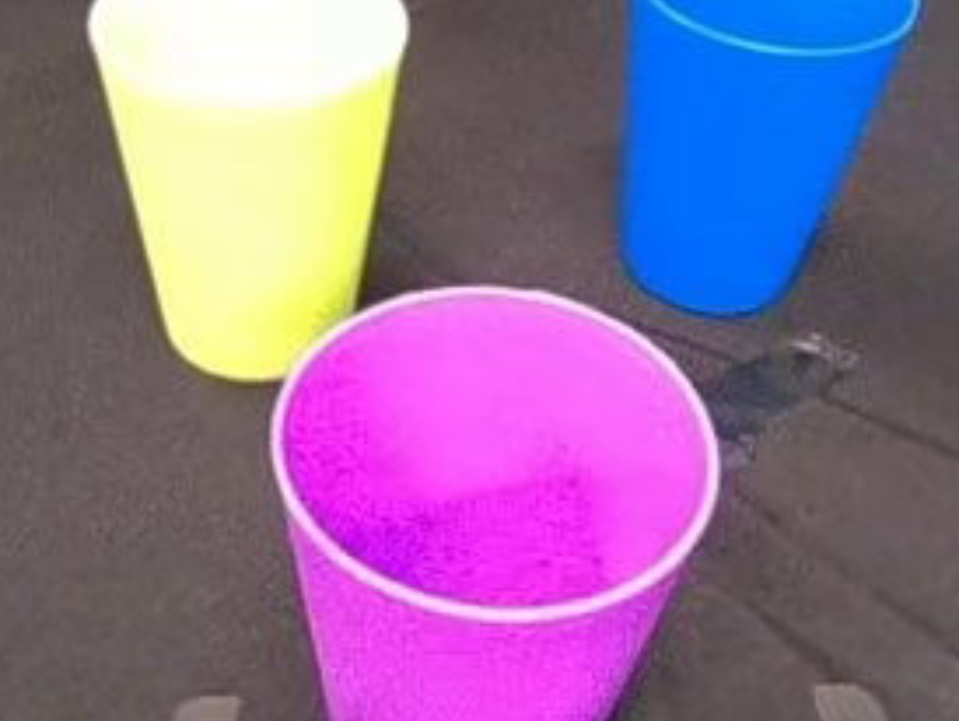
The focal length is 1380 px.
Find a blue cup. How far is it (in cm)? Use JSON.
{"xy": [768, 15], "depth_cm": 34.3}
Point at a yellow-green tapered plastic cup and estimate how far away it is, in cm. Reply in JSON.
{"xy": [250, 57], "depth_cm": 30.7}
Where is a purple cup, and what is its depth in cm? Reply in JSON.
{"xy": [498, 467], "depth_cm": 24.2}
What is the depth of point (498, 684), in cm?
18.7
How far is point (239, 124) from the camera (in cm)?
25.7
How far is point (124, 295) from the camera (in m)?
0.336
